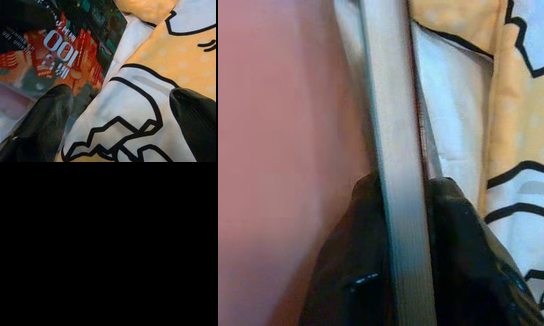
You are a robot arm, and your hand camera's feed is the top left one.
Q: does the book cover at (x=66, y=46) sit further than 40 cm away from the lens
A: nope
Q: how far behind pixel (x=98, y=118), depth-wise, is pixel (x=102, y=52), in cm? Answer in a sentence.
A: My estimate is 5.8 cm.
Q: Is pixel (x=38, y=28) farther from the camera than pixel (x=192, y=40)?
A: nope
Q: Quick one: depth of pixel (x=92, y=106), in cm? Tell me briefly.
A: Approximately 17.9 cm.
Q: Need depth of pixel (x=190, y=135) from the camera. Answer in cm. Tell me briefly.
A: Roughly 8.0 cm from the viewpoint.
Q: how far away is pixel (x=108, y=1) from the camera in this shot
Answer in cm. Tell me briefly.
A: Maybe 25.5 cm.
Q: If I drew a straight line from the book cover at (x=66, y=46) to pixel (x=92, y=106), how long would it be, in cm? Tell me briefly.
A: Roughly 7.8 cm.
